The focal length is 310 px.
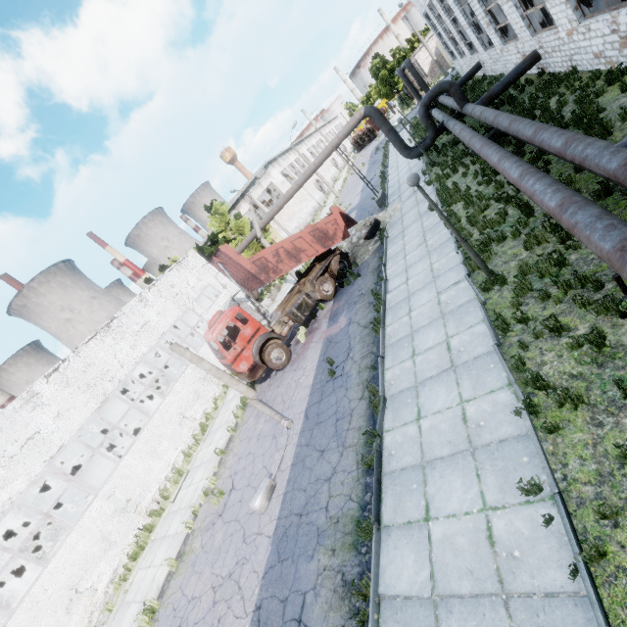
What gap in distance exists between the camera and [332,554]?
20.5ft

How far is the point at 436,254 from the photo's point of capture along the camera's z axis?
445 inches

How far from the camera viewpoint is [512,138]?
13023mm

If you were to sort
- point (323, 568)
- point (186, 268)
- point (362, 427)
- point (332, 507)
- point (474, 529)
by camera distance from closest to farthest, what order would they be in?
point (474, 529)
point (323, 568)
point (332, 507)
point (362, 427)
point (186, 268)

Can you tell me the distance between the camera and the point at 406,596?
479 centimetres

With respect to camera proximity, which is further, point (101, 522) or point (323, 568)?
point (101, 522)

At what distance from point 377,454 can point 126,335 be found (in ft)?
56.2

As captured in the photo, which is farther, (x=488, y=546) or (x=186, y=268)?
(x=186, y=268)

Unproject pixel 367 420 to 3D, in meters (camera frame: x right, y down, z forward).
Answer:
(1.40, 2.77, 8.09)

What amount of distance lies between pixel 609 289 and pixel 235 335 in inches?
552

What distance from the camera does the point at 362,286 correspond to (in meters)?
14.4

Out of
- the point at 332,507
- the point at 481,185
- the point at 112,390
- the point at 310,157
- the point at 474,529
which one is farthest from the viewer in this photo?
the point at 310,157

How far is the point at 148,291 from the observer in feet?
69.2

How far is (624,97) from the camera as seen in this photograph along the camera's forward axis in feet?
29.9

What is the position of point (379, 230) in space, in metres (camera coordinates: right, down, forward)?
(3.65, -4.56, 17.28)

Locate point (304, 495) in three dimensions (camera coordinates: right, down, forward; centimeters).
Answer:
(-24, 465, 802)

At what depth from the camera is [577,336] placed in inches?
205

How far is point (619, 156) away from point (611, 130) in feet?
14.1

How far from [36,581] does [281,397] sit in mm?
11085

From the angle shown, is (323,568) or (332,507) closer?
(323,568)

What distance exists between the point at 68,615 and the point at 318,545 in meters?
12.3

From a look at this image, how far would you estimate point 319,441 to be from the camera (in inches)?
356

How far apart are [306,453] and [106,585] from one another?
37.2 feet
